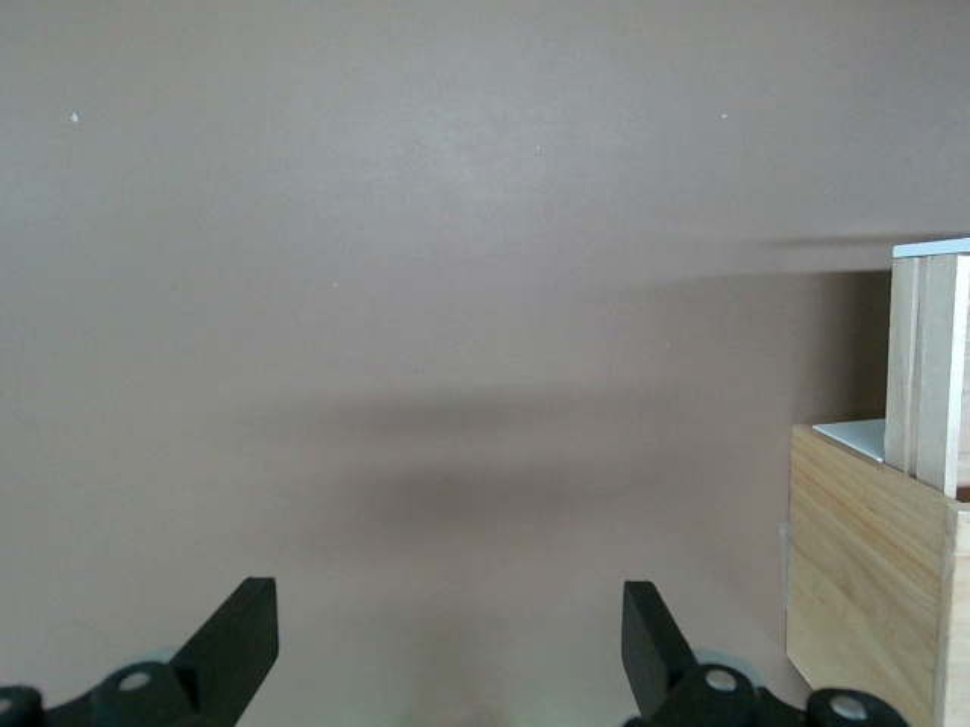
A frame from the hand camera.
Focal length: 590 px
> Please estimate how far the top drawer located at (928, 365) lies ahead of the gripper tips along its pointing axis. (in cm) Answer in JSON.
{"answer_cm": 25.3}
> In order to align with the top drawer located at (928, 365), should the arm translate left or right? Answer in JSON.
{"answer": "right"}
